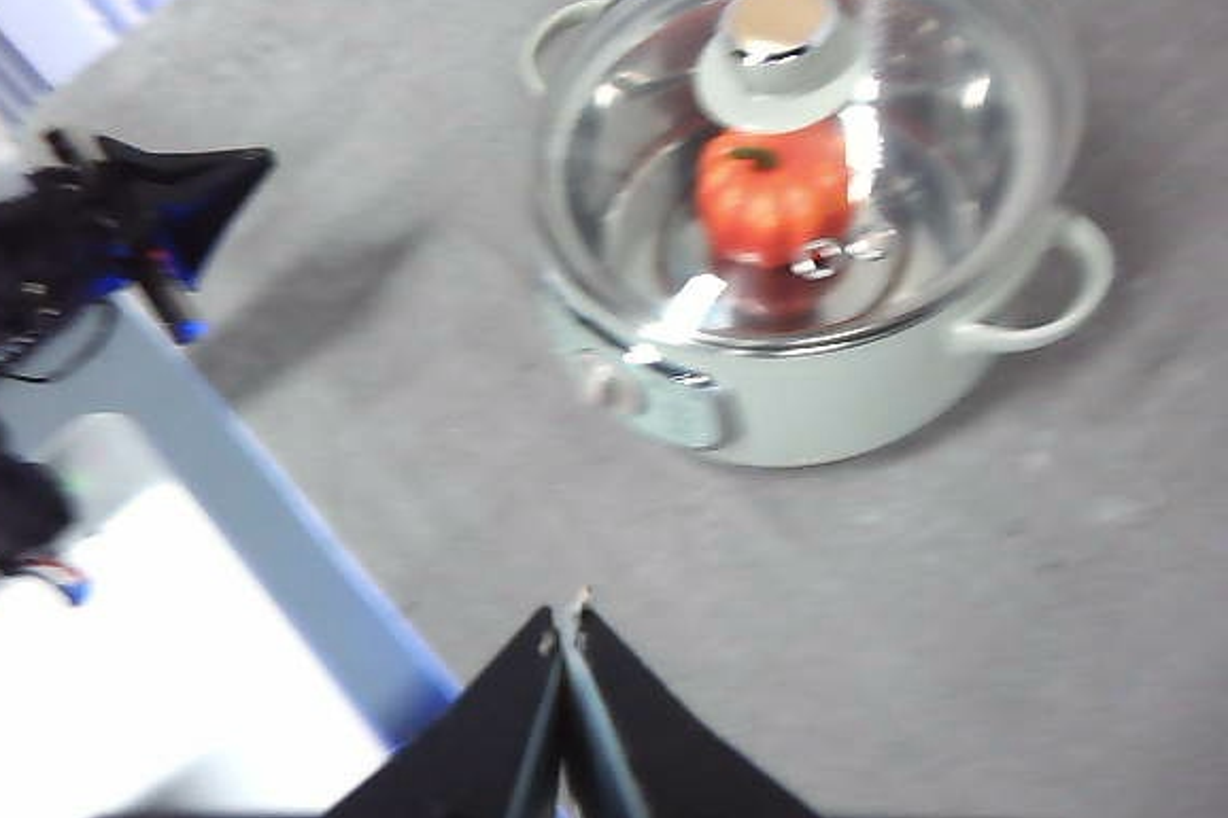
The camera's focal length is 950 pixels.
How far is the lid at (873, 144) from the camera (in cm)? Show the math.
Actual span ~ 23.6 cm
Endpoints: (542, 144), (1073, 144)
Apparent span = 1073 - 542 = 531 px
Distance from the camera = focal length * actual span / apparent span = 950 * 23.6 / 531 = 42.2 cm
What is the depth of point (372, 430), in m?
0.58
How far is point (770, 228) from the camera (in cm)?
47.4
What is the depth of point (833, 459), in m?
0.48
